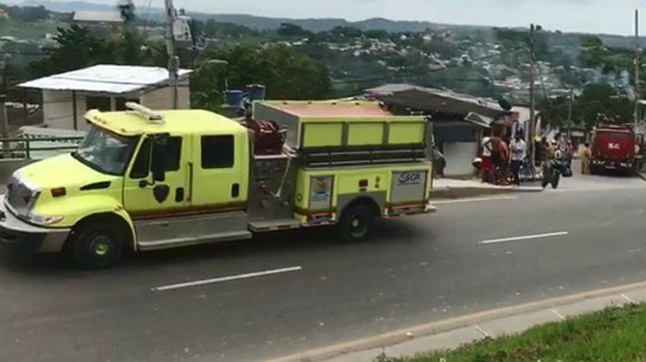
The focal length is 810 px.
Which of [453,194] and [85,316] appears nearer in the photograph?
[85,316]

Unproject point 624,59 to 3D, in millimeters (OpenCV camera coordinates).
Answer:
(24562, -9846, 66188)

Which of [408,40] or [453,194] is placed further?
[408,40]

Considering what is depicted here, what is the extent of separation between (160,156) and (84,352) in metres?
3.62

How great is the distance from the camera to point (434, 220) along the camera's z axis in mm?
15414

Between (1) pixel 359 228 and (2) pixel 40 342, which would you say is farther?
(1) pixel 359 228

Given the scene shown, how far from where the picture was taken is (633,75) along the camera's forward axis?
5409 cm

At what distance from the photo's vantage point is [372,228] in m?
13.5

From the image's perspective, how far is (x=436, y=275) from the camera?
11.6 m

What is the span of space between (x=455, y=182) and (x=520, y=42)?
30670 millimetres

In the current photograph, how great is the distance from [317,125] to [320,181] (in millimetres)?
851

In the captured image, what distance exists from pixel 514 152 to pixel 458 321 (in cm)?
1497

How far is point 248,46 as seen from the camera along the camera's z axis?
50.8 meters

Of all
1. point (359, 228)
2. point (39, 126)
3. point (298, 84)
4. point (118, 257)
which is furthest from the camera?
point (298, 84)

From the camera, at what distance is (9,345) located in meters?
8.00

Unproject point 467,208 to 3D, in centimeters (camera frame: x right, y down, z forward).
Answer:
(304, 57, 1716)

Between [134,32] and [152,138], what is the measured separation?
123 feet

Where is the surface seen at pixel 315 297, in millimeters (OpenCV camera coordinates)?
(-91, 1454, 10133)

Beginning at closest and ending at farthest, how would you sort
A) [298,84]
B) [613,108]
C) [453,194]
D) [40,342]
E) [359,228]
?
[40,342], [359,228], [453,194], [298,84], [613,108]

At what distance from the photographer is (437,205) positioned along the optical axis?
17.1m

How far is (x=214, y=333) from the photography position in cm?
864

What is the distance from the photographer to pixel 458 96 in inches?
1561

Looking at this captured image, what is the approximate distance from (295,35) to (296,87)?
31.7ft
